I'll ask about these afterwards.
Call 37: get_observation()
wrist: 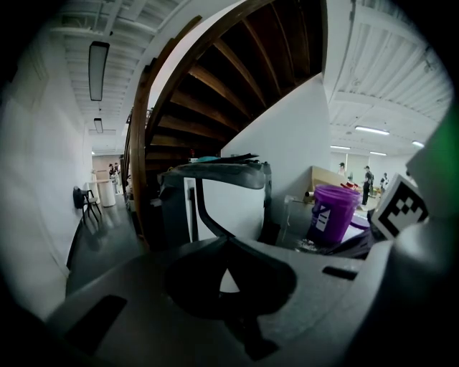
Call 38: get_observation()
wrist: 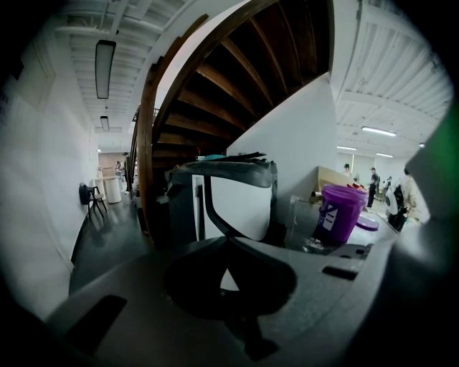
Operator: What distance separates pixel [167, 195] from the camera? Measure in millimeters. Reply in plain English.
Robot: That's 611 millimetres.
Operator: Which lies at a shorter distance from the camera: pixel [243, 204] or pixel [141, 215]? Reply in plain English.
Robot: Pixel [243, 204], by the look of it.
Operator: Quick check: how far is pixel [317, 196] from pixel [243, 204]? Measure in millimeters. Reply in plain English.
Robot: 637 millimetres
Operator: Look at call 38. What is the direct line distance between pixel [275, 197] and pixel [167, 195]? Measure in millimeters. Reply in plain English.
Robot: I'd say 1220 millimetres.
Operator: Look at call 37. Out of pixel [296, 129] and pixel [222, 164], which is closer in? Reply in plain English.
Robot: pixel [222, 164]
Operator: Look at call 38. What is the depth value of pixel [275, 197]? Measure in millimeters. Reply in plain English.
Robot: Pixel [275, 197] sits about 1319 millimetres away.
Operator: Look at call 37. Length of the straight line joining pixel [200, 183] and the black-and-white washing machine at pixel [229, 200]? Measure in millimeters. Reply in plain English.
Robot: They're about 161 millimetres apart.
